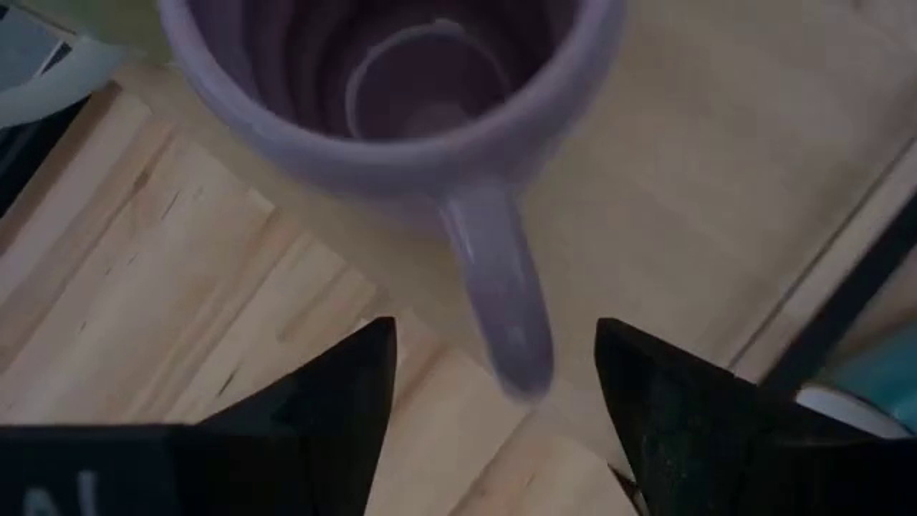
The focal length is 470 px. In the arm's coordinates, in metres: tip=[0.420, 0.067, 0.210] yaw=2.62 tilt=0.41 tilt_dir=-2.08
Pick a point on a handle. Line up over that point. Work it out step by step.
Handle: pixel (78, 76)
Spot straight below the gripper: (489, 322)
Error right in the image ≈ -0.131 m
Error up in the image ≈ 0.079 m
Image right, in the arm's axes = (cos(yaw), sin(yaw)) = (cos(2.62), sin(2.62)) = (-0.867, 0.498)
Image up, in the arm's axes = (-sin(yaw), cos(yaw)) = (-0.498, -0.867)
Move = error right × image right + error up × image up = -0.131 × (-0.867, 0.498) + 0.079 × (-0.498, -0.867) = (0.074, -0.134) m
Goal = tip + move = (0.420, 0.067) + (0.074, -0.134) = (0.494, -0.067) m
Length of the move = √(0.074² + (-0.134)²) = 0.153 m
Lined up to begin with (within 0.02 m)? 0.153 ≥ 0.02, so no
